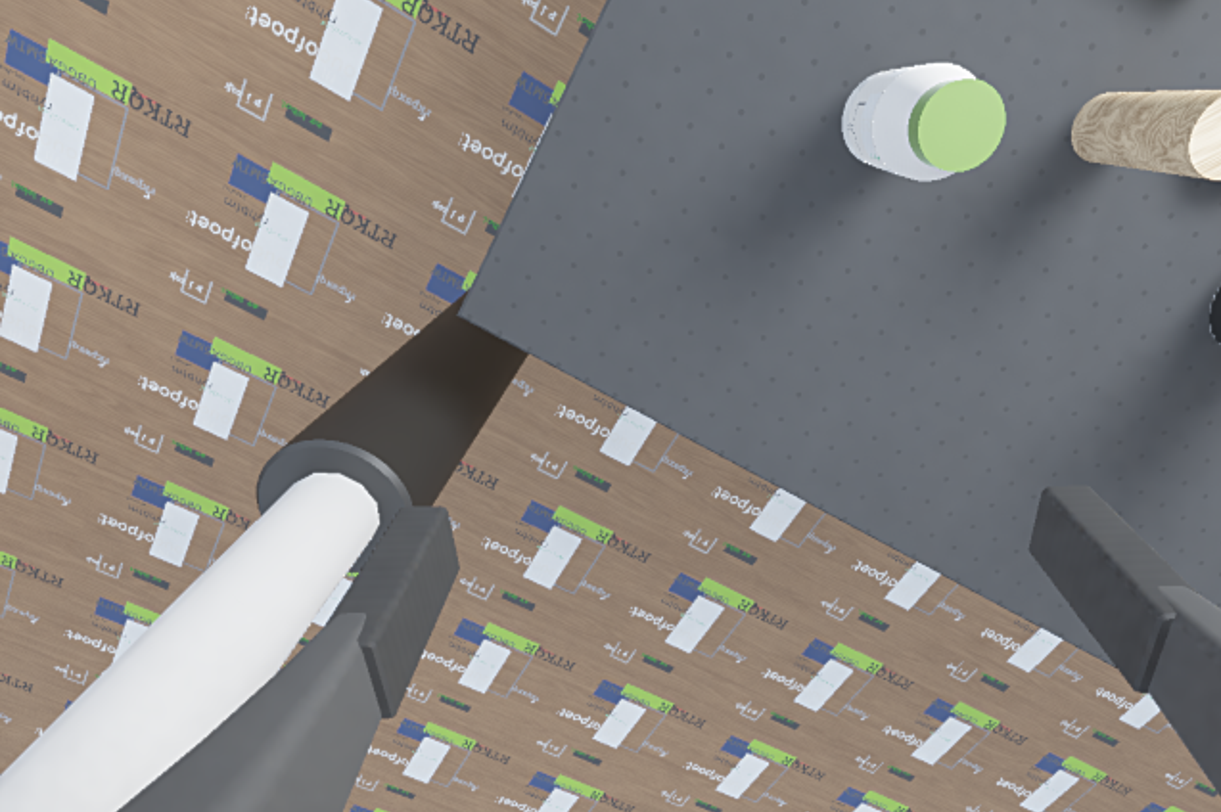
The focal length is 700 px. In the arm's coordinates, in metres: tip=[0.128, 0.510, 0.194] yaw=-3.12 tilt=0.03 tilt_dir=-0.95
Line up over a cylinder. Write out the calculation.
Cylinder: pixel (1177, 131)
Going straight down, the gripper lands at: (707, 247)
Gap right in the picture ≈ 0.176 m
Gap up in the picture ≈ 0.054 m
Picture right, in the arm's axes = (cos(yaw), sin(yaw)) = (cos(-3.12), sin(-3.12)) = (-1.000, -0.022)
Picture up, in the arm's axes = (-sin(yaw), cos(yaw)) = (0.022, -1.000)
Move = gap right × picture right + gap up × picture up = 0.176 × (-1.000, -0.022) + 0.054 × (0.022, -1.000) = (-0.175, -0.058) m
New position = tip + move = (0.128, 0.510) + (-0.175, -0.058) = (-0.047, 0.452) m
Distance to move = √((-0.175)² + (-0.058)²) = 0.184 m
Lined up already (within 0.02 m)? 0.184 ≥ 0.02, so no
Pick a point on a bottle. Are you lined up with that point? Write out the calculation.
Bottle: pixel (922, 121)
Going straight down, the gripper lands at: (707, 247)
Gap right in the picture ≈ 0.072 m
Gap up in the picture ≈ 0.060 m
Picture right, in the arm's axes = (cos(yaw), sin(yaw)) = (cos(-3.12), sin(-3.12)) = (-1.000, -0.022)
Picture up, in the arm's axes = (-sin(yaw), cos(yaw)) = (0.022, -1.000)
Move = gap right × picture right + gap up × picture up = 0.072 × (-1.000, -0.022) + 0.060 × (0.022, -1.000) = (-0.071, -0.062) m
New position = tip + move = (0.128, 0.510) + (-0.071, -0.062) = (0.057, 0.448) m
Distance to move = √((-0.071)² + (-0.062)²) = 0.094 m
Lined up (within 0.02 m)? 0.094 ≥ 0.02, so no
